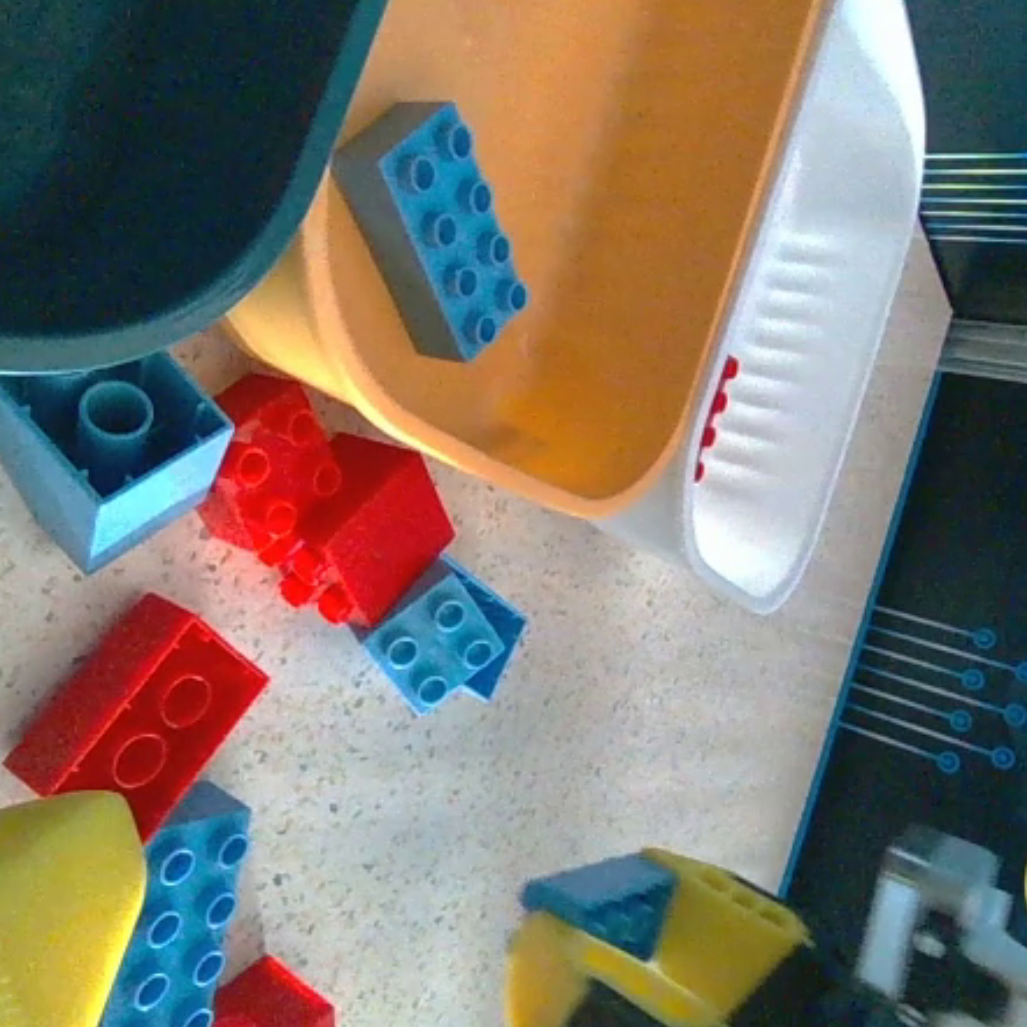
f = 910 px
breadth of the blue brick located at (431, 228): 0.035 meters
